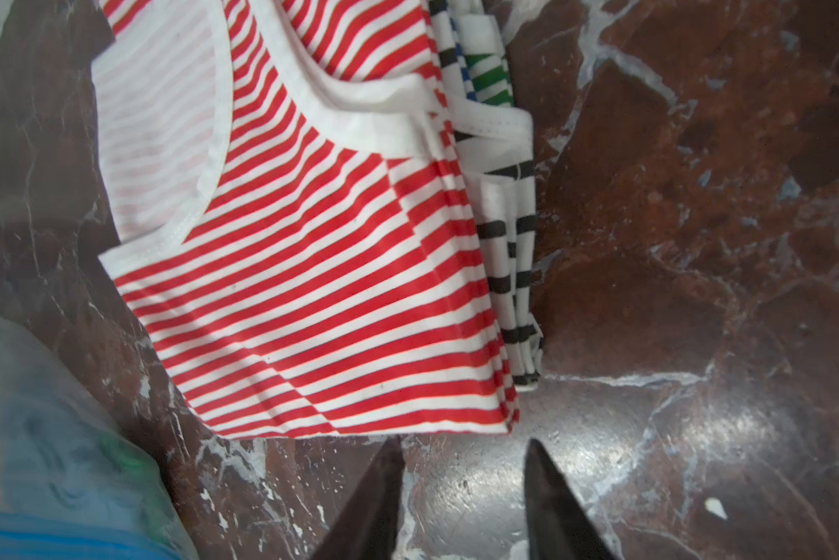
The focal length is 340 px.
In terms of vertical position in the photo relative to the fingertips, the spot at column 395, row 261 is further up.
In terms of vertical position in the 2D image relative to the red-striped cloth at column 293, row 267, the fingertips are further down.
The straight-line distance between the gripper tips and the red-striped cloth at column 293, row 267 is 4 in.
